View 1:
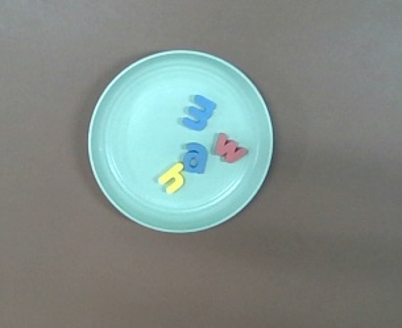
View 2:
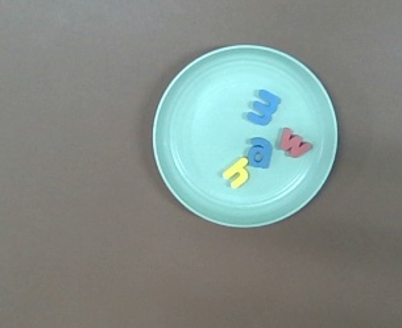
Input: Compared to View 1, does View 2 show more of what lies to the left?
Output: yes
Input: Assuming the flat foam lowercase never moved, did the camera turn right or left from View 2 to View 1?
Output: right
